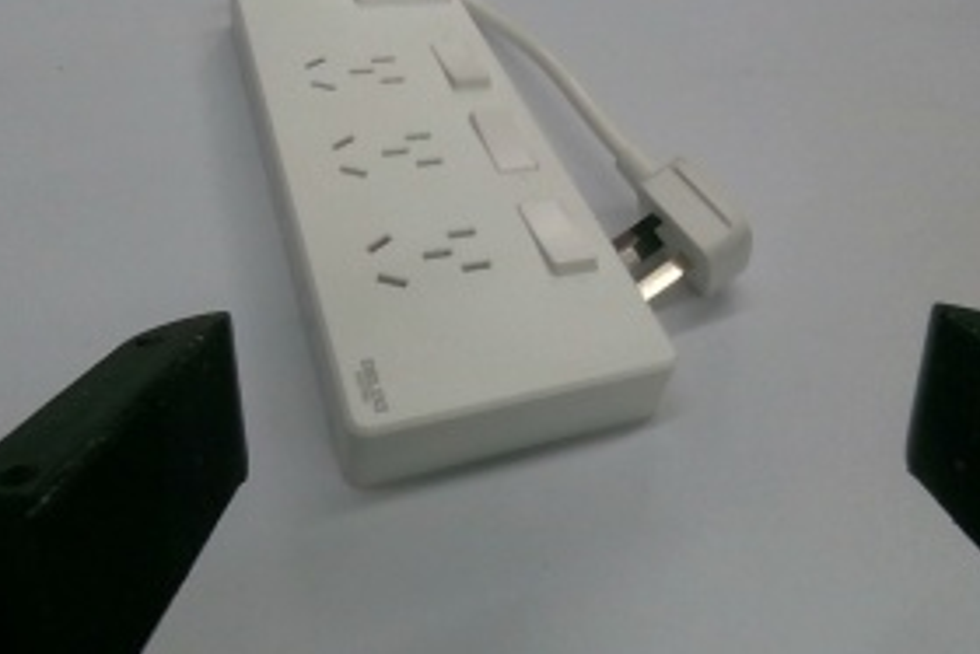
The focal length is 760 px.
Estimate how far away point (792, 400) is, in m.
0.222
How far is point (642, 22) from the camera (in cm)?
36.5
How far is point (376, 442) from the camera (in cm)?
17.1
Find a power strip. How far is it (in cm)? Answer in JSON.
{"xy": [435, 229], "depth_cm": 21.1}
